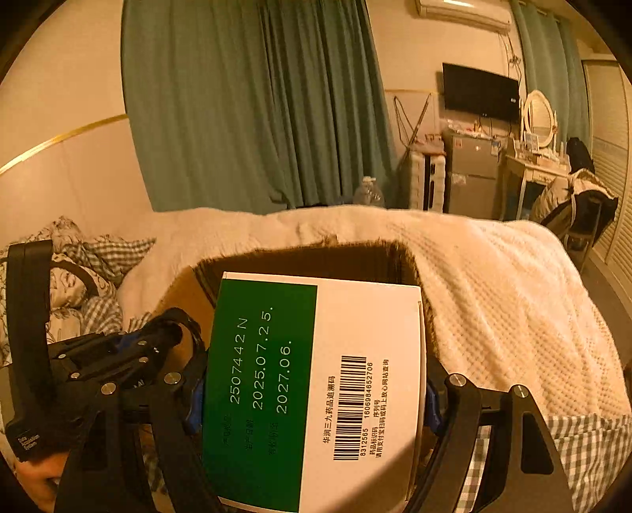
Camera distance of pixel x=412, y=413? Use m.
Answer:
0.070
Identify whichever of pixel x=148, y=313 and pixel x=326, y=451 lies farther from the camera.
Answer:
pixel x=148, y=313
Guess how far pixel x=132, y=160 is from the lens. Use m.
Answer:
0.687
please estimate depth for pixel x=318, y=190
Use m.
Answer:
2.035
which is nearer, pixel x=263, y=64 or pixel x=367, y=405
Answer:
pixel x=367, y=405
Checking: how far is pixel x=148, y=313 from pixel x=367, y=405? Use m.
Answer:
0.430
